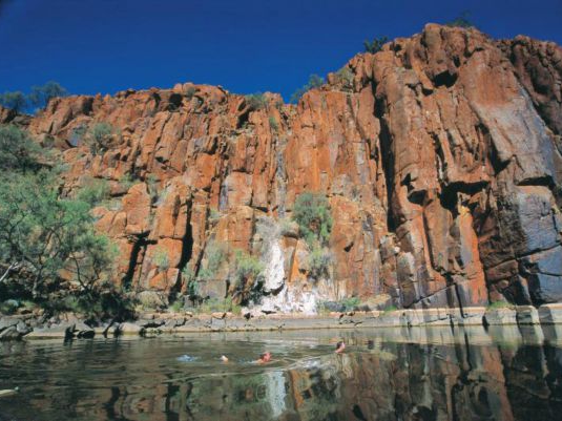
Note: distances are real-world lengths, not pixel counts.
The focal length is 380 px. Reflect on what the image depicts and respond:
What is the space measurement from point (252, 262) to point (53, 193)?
22.8m

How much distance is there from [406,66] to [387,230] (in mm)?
27171

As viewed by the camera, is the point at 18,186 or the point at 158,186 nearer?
the point at 18,186

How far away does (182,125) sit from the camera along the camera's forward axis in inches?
2575

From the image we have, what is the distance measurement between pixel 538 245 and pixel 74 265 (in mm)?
47913

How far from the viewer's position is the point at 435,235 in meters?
43.8

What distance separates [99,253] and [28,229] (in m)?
6.83

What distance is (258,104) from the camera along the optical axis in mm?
75079

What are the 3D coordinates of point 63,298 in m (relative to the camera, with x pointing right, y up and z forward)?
(-20.40, -8.28, 36.00)

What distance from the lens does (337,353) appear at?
17903 millimetres

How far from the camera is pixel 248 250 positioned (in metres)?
50.4

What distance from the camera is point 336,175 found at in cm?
6056

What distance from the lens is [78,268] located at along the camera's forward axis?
35.5m

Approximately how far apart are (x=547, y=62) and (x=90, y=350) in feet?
189

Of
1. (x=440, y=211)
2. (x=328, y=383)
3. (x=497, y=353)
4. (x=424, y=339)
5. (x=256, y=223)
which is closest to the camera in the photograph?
(x=328, y=383)

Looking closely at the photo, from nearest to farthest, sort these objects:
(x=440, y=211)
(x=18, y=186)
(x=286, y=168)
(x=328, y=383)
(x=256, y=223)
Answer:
1. (x=328, y=383)
2. (x=18, y=186)
3. (x=440, y=211)
4. (x=256, y=223)
5. (x=286, y=168)

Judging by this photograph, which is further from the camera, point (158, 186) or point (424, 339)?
point (158, 186)

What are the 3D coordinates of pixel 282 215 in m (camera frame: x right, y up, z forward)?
(0.19, -0.82, 59.39)

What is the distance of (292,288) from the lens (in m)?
46.4

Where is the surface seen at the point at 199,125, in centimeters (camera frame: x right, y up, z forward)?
(-1420, 1479, 6597)

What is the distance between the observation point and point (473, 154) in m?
45.0

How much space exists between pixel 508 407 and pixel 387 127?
51639mm

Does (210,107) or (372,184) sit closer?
(372,184)
